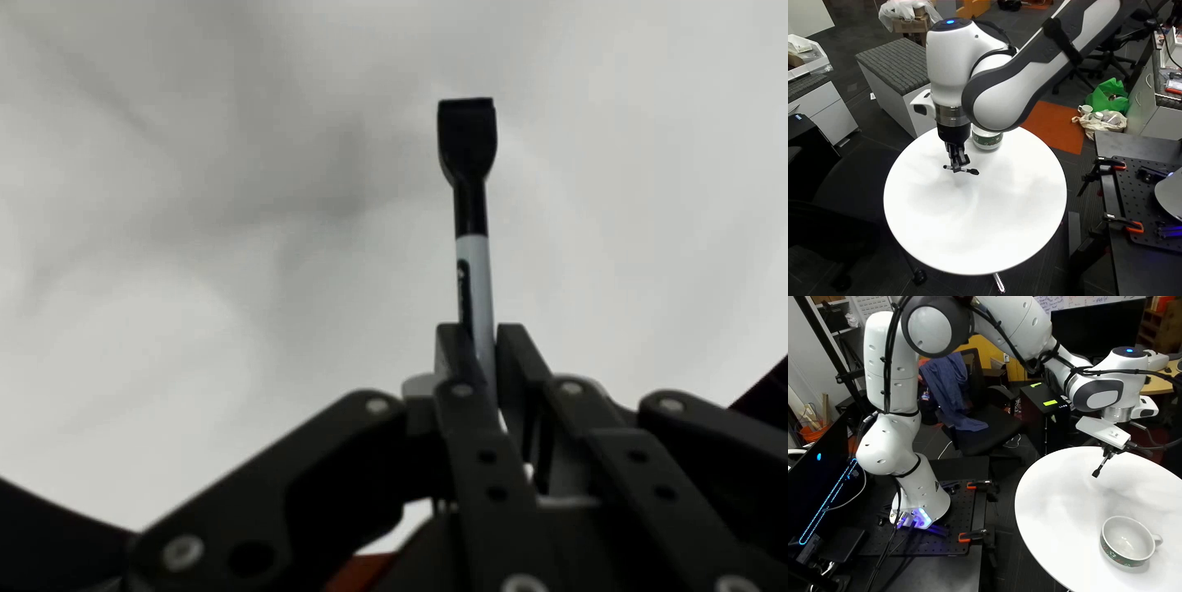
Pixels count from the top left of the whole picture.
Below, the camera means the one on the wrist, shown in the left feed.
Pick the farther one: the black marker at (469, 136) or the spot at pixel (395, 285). spot at pixel (395, 285)
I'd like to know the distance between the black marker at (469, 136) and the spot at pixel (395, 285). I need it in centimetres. 14.6
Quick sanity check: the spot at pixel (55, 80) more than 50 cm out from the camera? Nope.
